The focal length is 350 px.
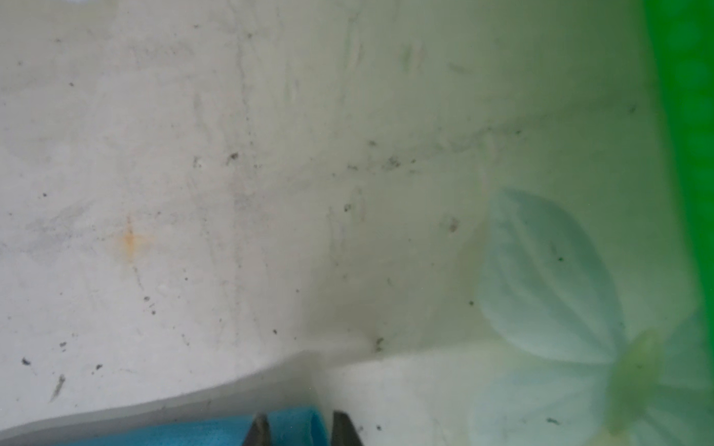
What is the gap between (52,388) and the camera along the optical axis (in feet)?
0.344

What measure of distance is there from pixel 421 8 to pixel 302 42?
0.033 m

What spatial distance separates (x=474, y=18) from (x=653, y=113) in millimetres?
53

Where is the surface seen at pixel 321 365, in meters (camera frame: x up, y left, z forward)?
(-0.044, 0.012, 0.110)

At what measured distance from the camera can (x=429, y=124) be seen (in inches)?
4.06

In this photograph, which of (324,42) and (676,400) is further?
(676,400)

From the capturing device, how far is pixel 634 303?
0.113 meters

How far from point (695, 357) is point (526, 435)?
0.052 metres

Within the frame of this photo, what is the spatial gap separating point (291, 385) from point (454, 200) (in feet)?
0.245

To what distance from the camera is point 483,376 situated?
11.4 centimetres

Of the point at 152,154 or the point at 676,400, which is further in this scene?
the point at 676,400

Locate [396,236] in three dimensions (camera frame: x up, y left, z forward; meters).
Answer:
(-0.004, -0.011, 0.106)

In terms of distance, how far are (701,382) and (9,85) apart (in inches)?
8.86

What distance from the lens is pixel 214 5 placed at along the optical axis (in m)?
0.095

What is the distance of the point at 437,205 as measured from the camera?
0.348ft

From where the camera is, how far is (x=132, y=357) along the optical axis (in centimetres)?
10.5

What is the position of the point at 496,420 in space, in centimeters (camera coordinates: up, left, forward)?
(-5.9, -4.3, 11.6)

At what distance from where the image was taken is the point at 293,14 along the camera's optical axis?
97 mm

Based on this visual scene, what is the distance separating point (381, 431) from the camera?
0.375 feet
